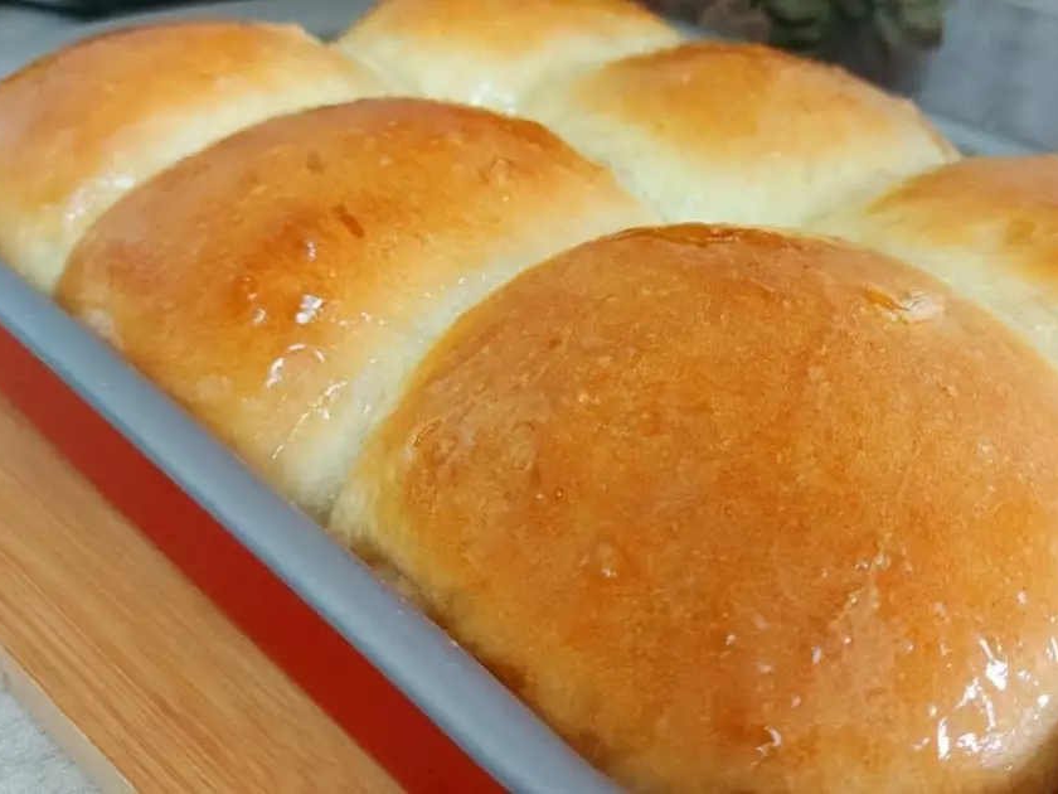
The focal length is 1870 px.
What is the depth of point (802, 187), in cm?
32.8
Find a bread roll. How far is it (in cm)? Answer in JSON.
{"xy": [324, 267], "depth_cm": 29.2}
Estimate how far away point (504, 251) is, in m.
0.301
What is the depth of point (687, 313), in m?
0.264
